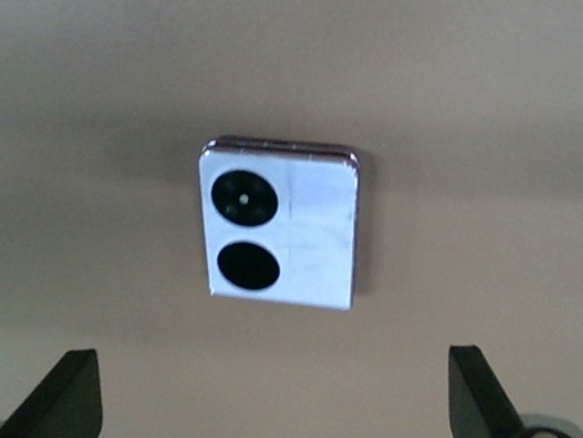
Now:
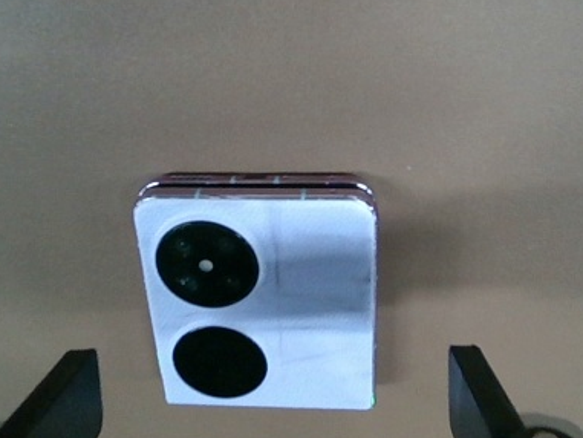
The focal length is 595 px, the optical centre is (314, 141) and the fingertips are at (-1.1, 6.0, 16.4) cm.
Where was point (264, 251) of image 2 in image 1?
[282, 193]
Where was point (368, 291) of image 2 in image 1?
[349, 226]
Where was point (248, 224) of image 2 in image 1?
[273, 174]
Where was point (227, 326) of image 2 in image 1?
[255, 242]
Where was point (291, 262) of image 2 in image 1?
[300, 202]
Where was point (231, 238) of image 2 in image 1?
[261, 182]
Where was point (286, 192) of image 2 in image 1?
[299, 155]
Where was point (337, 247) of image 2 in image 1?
[331, 194]
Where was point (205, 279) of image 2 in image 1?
[243, 208]
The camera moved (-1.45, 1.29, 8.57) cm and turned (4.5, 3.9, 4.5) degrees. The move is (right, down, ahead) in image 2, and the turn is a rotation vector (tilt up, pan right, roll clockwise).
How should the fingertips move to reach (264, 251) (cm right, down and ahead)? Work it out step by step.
In image 1: (282, 193)
Lens distortion: small
Corrected for the turn = (282, 193) rotated by (-4.5, -3.9, -4.5) degrees = (247, 245)
Parallax in x = 247 - 264 = -17 px
Pixels from centre = 247 - 314 = -67 px
Depth = (focal length * move right - pixels from centre * move ahead) / parallax = (595 * (-1.45) - (-67) * 8.57) / (-17) = (-862.75 - (-574.19)) / (-17) = -288.56 / (-17) = 17.0 cm
Right of the camera = (x - centre x) * depth / focal length = (264 - 314) * 17.0 / 595 = -1.4 cm
Down from the camera = (y - centre y) * depth / focal length = (251 - 141) * 17.0 / 595 = 3.1 cm
From the fingertips = (right, down, depth) - fingertips = (-1.4, 3.1, 17.0) - (-1.1, 6.0, 16.4) = (-0.3, -2.9, 0.6) cm
Between the fingers? no
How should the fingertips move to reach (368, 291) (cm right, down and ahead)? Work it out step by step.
In image 1: (349, 226)
Lens distortion: small
Corrected for the turn = (349, 226) rotated by (-4.5, -3.9, -4.5) degrees = (317, 273)
Parallax in x = 317 - 368 = -51 px
Pixels from centre = 317 - 314 = 3 px
Depth = (focal length * move right - pixels from centre * move ahead) / parallax = (595 * (-1.45) - 3 * 8.57) / (-51) = (-862.75 - 25.71) / (-51) = -888.46 / (-51) = 17.4 cm
Right of the camera = (x - centre x) * depth / focal length = (368 - 314) * 17.4 / 595 = 1.6 cm
Down from the camera = (y - centre y) * depth / focal length = (291 - 141) * 17.4 / 595 = 4.4 cm
From the fingertips = (right, down, depth) - fingertips = (1.6, 4.4, 17.4) - (-1.1, 6.0, 16.4) = (2.7, -1.6, 1.0) cm
Between the fingers? maybe
